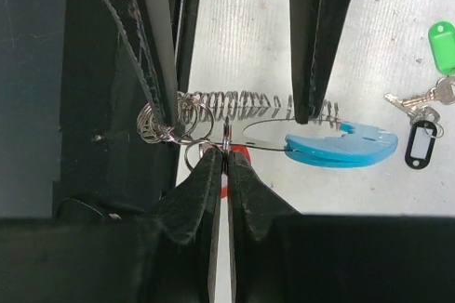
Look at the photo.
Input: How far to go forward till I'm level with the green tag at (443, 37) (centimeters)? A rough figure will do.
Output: 18 centimeters along the approach axis.
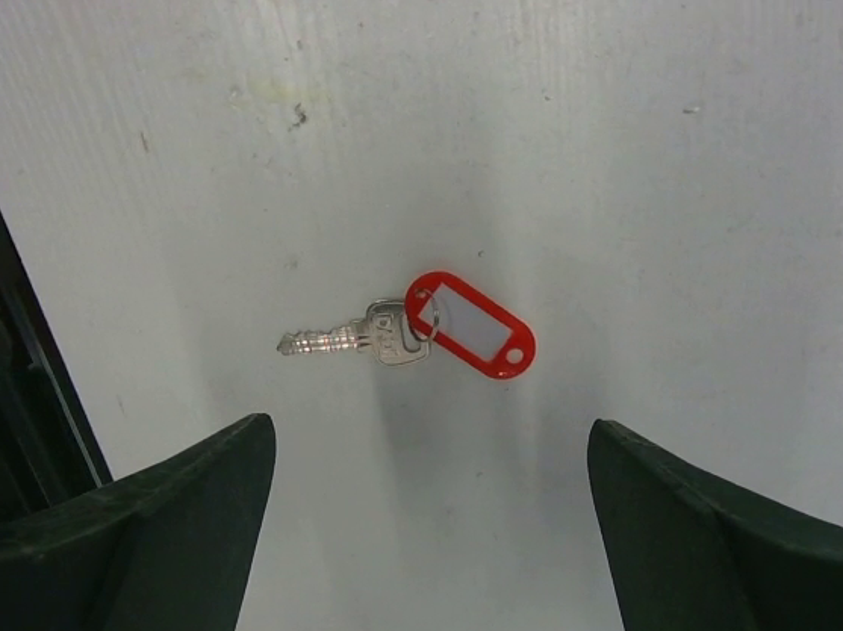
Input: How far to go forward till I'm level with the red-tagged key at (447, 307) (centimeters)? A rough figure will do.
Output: 6 centimeters along the approach axis.
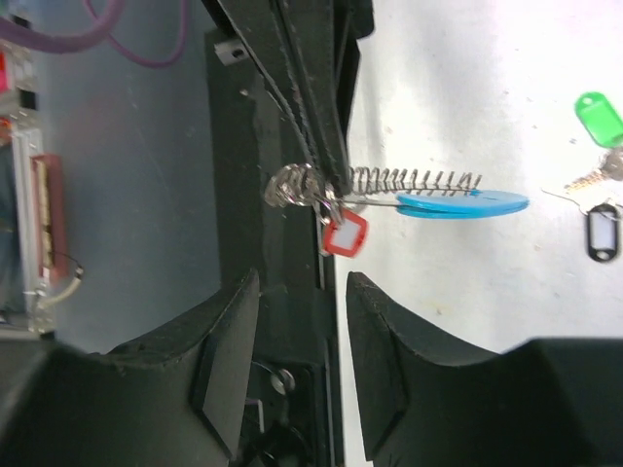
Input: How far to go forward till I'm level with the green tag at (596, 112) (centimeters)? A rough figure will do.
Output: 19 centimeters along the approach axis.
